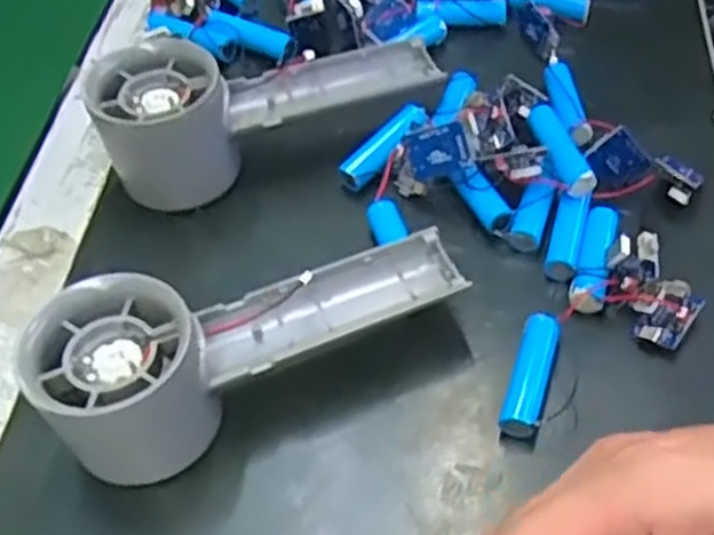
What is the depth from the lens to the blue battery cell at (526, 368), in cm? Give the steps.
Edge pixels: (548, 314), (514, 439)
Physical span across the line of sight: about 5.1 cm
Span in the image = sqrt((548 - 514)^2 + (439 - 314)^2) = 130 px
Focal length: about 860 px
Distance = focal length * physical span / span in the image = 860 * 5.1 / 130 = 33.7 cm
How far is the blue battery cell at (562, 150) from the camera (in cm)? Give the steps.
Edge pixels: (533, 107), (589, 195)
Physical span across the line of sight: about 4.8 cm
Span in the image = sqrt((589 - 533)^2 + (195 - 107)^2) = 104 px
Distance = focal length * physical span / span in the image = 860 * 4.8 / 104 = 39.7 cm
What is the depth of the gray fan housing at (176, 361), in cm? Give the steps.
Edge pixels: (77, 460), (433, 228)
Physical span across the line of sight: about 16.1 cm
Span in the image = sqrt((433 - 77)^2 + (460 - 228)^2) = 425 px
Distance = focal length * physical span / span in the image = 860 * 16.1 / 425 = 32.6 cm
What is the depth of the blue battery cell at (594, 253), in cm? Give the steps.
Edge pixels: (605, 206), (583, 314)
Physical span across the line of sight: about 4.8 cm
Span in the image = sqrt((605 - 583)^2 + (314 - 206)^2) = 110 px
Distance = focal length * physical span / span in the image = 860 * 4.8 / 110 = 37.5 cm
